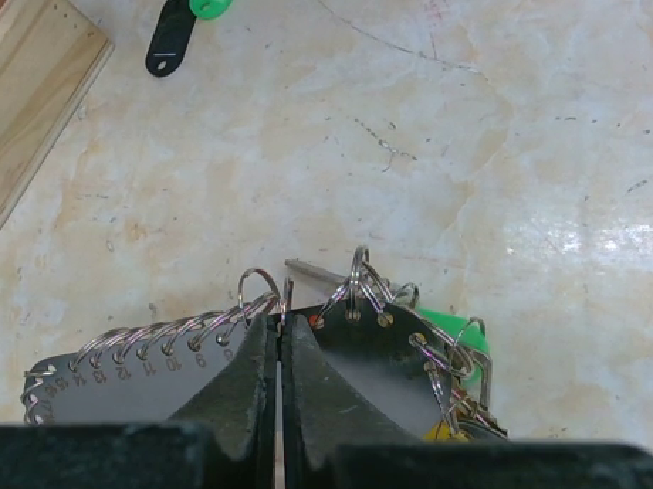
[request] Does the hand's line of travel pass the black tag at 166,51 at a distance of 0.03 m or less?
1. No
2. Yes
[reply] 1
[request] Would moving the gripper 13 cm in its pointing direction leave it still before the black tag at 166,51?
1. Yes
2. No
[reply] 1
